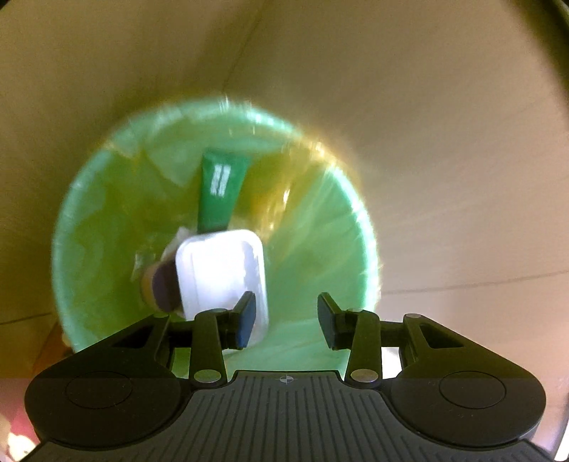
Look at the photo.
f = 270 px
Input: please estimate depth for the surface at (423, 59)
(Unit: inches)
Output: approximately 6.9 in
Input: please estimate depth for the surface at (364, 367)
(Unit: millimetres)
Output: approximately 64 mm
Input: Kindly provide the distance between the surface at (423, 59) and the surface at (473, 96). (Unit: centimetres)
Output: approximately 5.7 cm
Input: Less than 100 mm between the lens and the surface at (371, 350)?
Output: yes
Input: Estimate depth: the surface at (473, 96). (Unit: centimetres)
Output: approximately 17.0 cm
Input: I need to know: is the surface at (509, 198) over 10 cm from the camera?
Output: yes
